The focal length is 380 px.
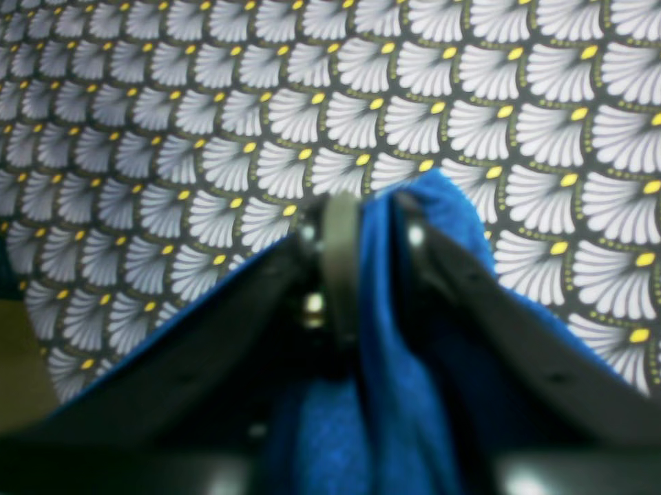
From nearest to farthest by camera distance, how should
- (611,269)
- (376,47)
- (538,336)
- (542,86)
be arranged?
(538,336), (611,269), (542,86), (376,47)

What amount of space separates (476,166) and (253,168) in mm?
100

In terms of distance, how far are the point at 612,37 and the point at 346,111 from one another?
4.44 inches

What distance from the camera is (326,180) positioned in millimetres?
168

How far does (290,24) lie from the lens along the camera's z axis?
0.192m

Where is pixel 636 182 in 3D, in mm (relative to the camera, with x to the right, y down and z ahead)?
(112, -24, 125)

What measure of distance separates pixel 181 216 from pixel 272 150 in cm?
5.4

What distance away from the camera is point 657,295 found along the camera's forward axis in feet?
0.380

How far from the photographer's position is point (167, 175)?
196 mm

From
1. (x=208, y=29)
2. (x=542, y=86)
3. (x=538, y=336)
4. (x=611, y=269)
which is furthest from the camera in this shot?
(x=208, y=29)

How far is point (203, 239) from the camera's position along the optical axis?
0.596 ft

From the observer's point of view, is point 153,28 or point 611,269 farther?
point 153,28

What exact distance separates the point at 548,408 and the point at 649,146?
0.132m

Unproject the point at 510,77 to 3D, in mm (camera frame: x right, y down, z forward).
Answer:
(75, -71, 150)

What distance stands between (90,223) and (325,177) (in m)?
0.125

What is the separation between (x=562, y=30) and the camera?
0.146m

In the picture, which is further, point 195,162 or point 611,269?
point 195,162

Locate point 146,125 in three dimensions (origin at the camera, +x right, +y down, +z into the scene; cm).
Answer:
(-9.4, -6.3, 20.7)

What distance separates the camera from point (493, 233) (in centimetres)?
13.9

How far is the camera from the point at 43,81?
0.239 metres

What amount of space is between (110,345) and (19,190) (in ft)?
0.361

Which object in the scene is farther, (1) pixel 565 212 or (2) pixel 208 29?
(2) pixel 208 29

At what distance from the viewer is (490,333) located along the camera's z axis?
2.45 inches
